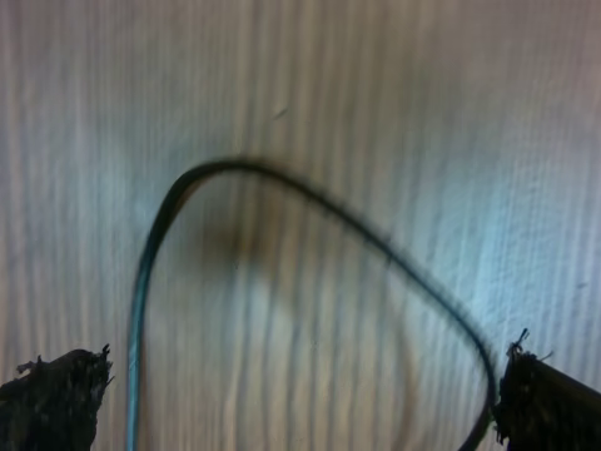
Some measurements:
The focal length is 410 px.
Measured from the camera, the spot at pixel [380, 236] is 7.1 inches away.
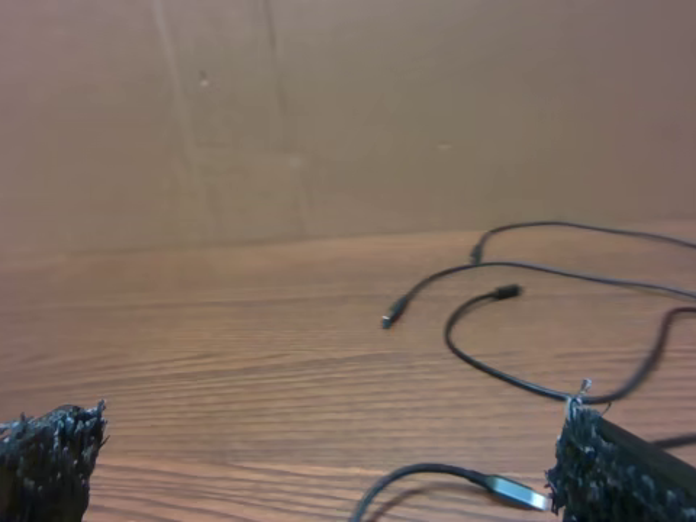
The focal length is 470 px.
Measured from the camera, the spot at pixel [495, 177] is 23.2 inches away.
